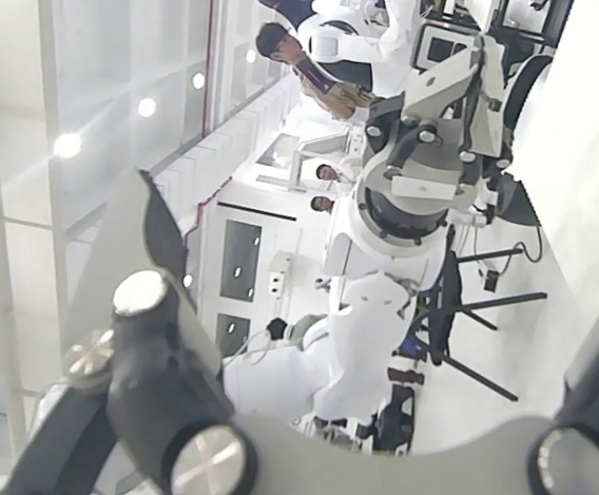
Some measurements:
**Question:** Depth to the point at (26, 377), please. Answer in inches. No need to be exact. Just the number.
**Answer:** 186

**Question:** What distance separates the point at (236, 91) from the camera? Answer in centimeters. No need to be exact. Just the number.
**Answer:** 611

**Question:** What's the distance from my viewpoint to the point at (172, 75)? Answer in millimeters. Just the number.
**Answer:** 5260

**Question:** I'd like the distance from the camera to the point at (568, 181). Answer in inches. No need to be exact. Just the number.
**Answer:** 17

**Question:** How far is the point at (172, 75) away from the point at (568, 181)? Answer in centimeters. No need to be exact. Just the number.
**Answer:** 540

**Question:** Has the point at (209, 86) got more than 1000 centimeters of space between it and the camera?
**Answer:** no

